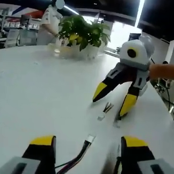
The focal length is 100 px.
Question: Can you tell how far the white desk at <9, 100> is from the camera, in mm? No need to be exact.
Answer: Maybe 168mm.

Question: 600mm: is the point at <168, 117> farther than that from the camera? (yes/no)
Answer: No

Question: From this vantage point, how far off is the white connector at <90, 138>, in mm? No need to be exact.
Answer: Its depth is about 146mm.

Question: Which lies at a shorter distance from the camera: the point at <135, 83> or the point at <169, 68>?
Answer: The point at <135, 83>, by the look of it.

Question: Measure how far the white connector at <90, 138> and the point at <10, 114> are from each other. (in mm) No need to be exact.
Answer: About 145mm, straight-line.

